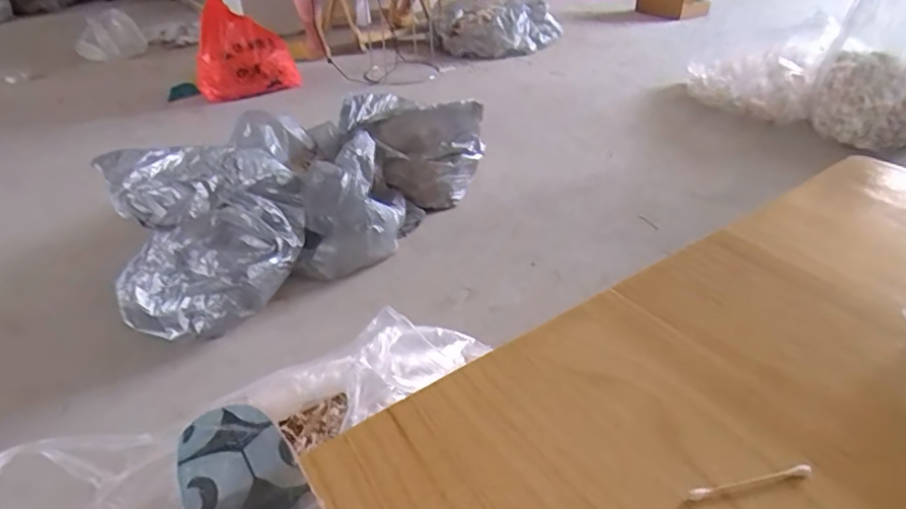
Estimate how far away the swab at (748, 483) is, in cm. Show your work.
Opposite edges: (685, 497), (811, 469)
Real size: about 6.8 cm
Size in pixels = sqrt((811 - 685)^2 + (497 - 469)^2) = 129 px
Focal length: about 570 px
Distance = focal length * real size / size in pixels = 570 * 6.8 / 129 = 30.0 cm
